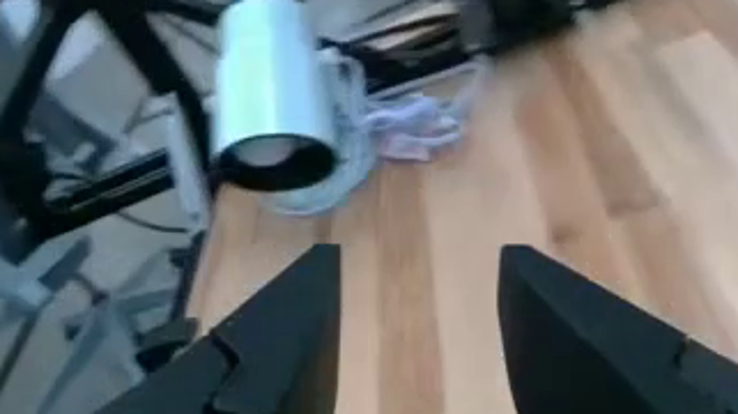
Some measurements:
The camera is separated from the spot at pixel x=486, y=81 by 724 mm.
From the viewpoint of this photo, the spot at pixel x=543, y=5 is 731 mm away.
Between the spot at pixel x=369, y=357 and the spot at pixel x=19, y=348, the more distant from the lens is the spot at pixel x=19, y=348.
